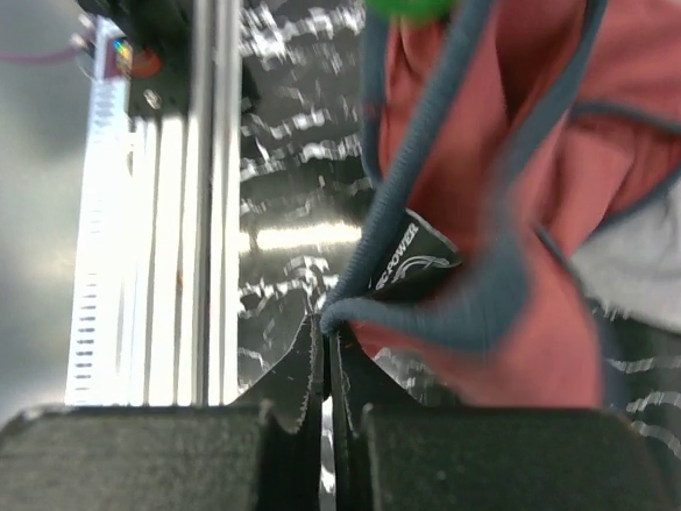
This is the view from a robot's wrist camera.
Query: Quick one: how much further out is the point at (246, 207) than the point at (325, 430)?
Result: 35 cm
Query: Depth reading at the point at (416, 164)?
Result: 13 cm
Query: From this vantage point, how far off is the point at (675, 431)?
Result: 32 cm
